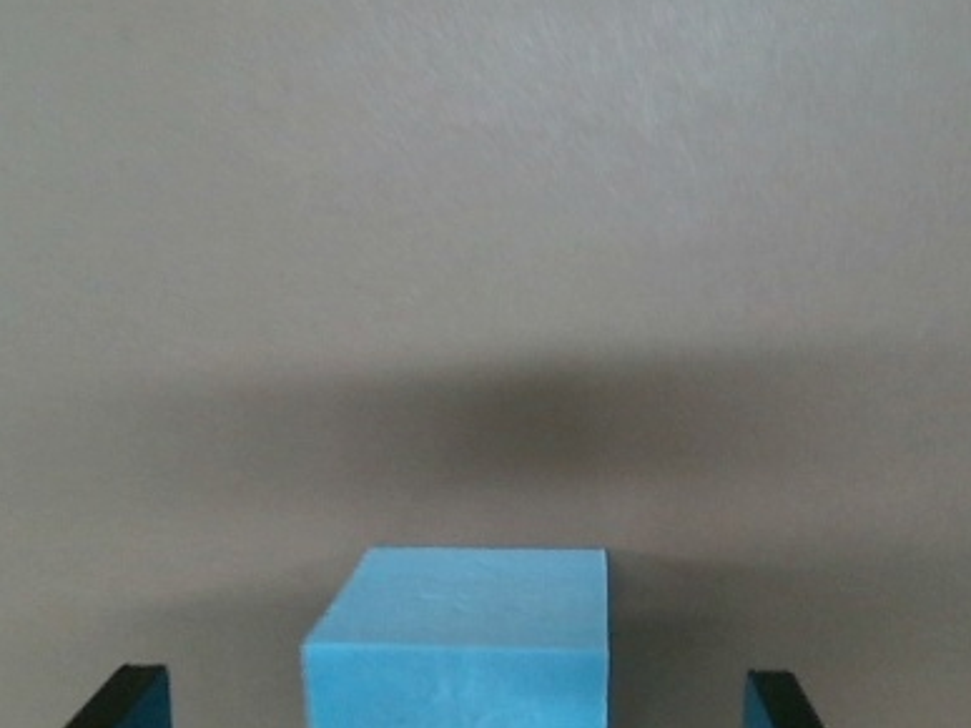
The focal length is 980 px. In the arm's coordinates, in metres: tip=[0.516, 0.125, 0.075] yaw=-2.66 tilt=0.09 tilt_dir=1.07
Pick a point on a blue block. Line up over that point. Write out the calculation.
Blue block: at (455, 663)
Spot straight below the gripper: (468, 661)
Gap right in the picture ≈ -0.002 m
Gap up in the picture ≈ 0.000 m
Picture right, in the arm's axes = (cos(yaw), sin(yaw)) = (cos(-2.66), sin(-2.66)) = (-0.886, -0.463)
Picture up, in the arm's axes = (-sin(yaw), cos(yaw)) = (0.463, -0.886)
Move = gap right * picture right + gap up * picture up = -0.002 * (-0.886, -0.463) + 0.000 * (0.463, -0.886) = (0.002, 0.001) m
New position = tip + move = (0.516, 0.125) + (0.002, 0.001) = (0.518, 0.126) m
Length of the move = sqrt(0.002^2 + 0.001^2) = 0.002 m
Already lined up (within 0.02 m)? 0.002 < 0.02, so yes
